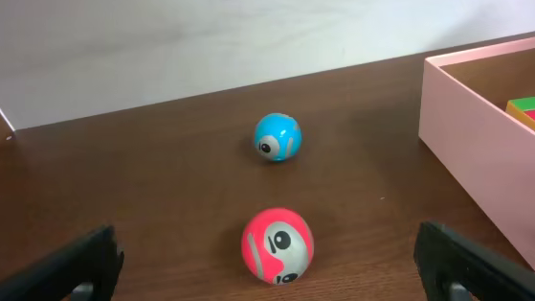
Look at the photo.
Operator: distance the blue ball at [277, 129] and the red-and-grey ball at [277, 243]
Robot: About 16.5 cm apart.
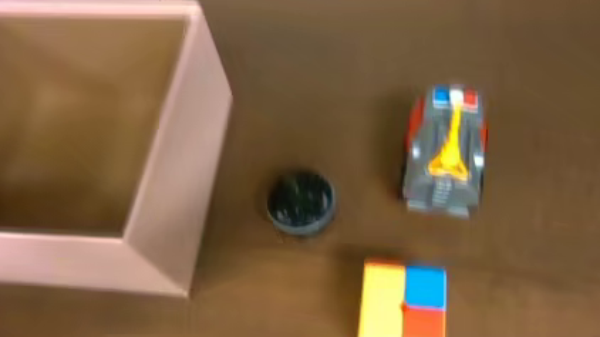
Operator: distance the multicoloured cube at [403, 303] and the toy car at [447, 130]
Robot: About 11.4 cm apart.
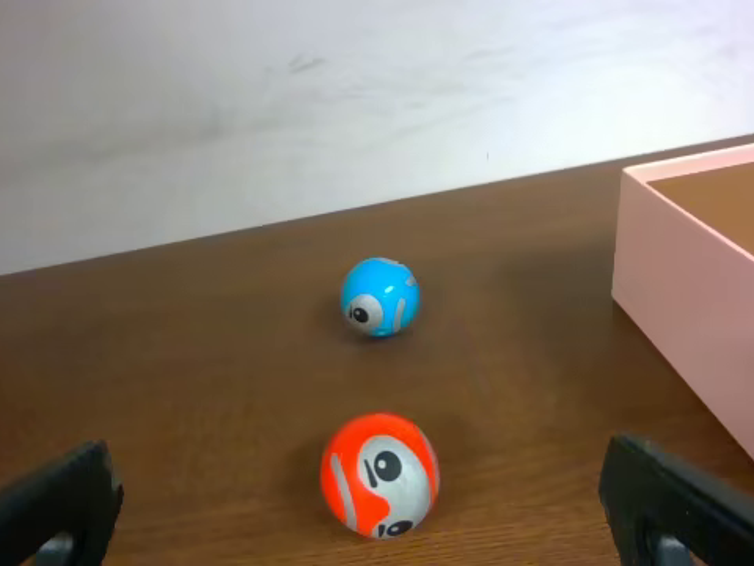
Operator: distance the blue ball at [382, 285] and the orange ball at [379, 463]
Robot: About 16.2 cm apart.
